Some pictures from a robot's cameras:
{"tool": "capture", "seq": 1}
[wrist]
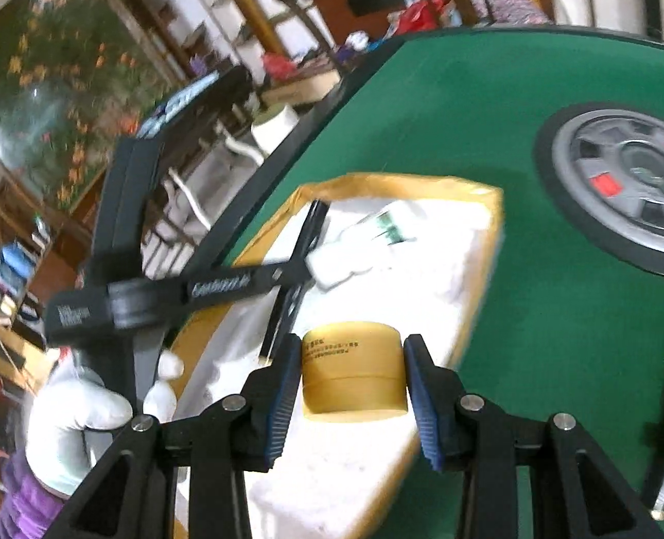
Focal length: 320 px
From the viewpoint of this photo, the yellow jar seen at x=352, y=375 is 9.3 cm away.
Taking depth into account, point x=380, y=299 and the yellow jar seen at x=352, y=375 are 10.7 cm apart.
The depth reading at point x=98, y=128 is 204.6 cm.
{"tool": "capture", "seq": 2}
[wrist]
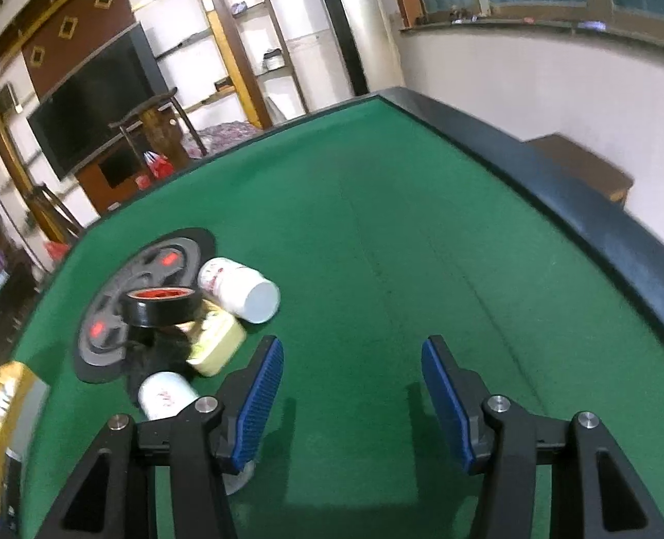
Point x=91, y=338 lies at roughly 27.4 cm from the camera.
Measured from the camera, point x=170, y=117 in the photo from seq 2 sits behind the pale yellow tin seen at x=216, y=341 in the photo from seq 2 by 139.9 cm.
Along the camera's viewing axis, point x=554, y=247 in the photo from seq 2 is 17.1 cm out.
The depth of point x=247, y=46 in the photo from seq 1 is 233.1 cm.
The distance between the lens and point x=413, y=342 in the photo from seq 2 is 16.5 cm.
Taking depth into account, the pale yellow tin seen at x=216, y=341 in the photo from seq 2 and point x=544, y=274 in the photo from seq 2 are 20.8 cm apart.
